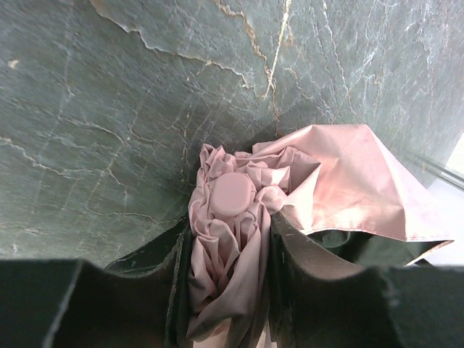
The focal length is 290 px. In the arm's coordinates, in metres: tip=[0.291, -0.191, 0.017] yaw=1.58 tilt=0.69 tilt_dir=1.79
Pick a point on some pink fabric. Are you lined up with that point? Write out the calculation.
Pink fabric: pixel (330, 177)
Going straight down, the gripper lands at: (217, 197)
Error right in the image ≈ 0.037 m
Error up in the image ≈ 0.023 m
Image right, in the arm's axes = (cos(yaw), sin(yaw)) = (cos(1.58), sin(1.58)) = (-0.009, 1.000)
Image up, in the arm's axes = (-sin(yaw), cos(yaw)) = (-1.000, -0.009)
Move = error right × image right + error up × image up = 0.037 × (-0.009, 1.000) + 0.023 × (-1.000, -0.009) = (-0.023, 0.037) m
Target = tip + move = (0.291, -0.191) + (-0.023, 0.037) = (0.268, -0.154) m
Length of the move = √((-0.023)² + 0.037²) = 0.044 m
Lined up (within 0.02 m)? 0.044 ≥ 0.02, so no
